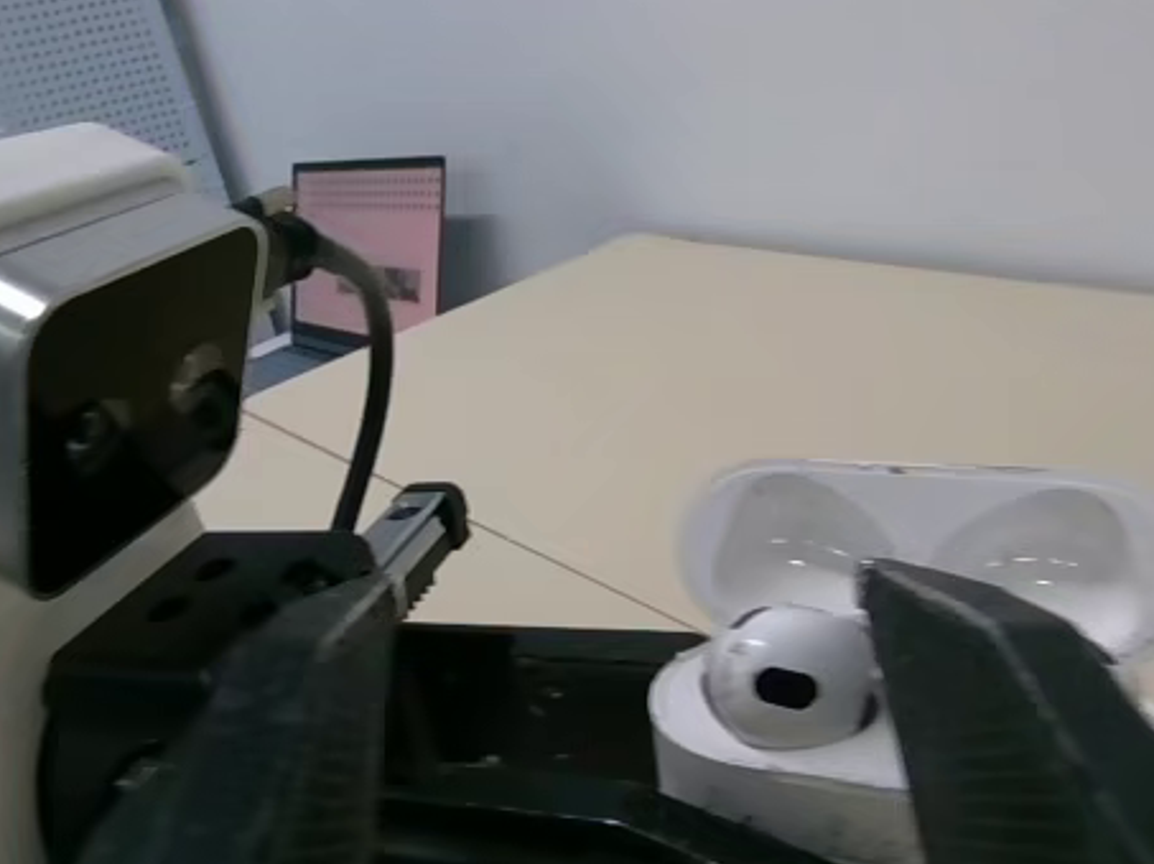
Q: Viewed in portrait after an anticlockwise quarter-turn, does the case lid lie toward the top or bottom?
A: top
Q: If pixels are streamed from the bottom row upward, does the case lid arrive before the earbud at [788, 679]?
A: no
Q: Facing the lens head-on, would the case lid be off to your right or left?
A: left
Q: If this picture were projected onto a screen, which side would the earbud at [788, 679] be on for the audience in front: right or left?
A: right
